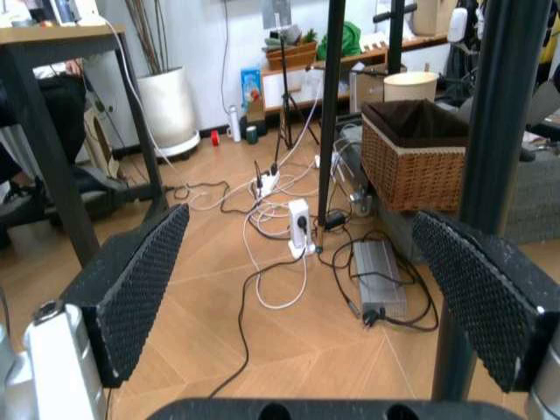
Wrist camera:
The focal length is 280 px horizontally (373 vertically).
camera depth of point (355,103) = 2.14 metres
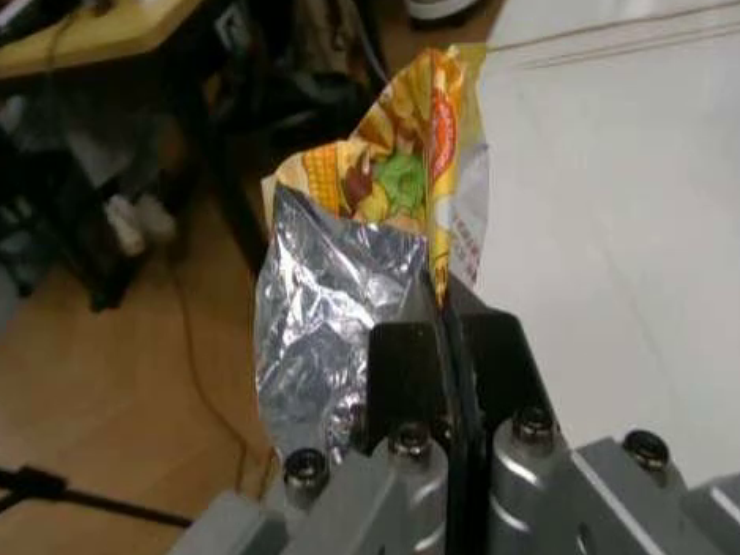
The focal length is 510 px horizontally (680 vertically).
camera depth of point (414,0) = 2.27 metres
